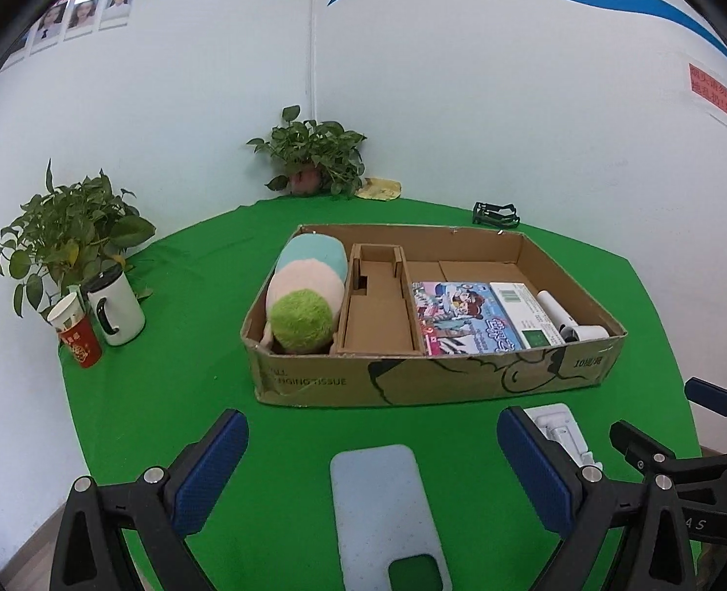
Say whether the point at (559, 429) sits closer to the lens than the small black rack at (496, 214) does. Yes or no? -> Yes.
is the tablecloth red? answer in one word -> no
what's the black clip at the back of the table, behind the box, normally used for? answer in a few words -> holding hair in place
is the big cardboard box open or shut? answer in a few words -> open at the top
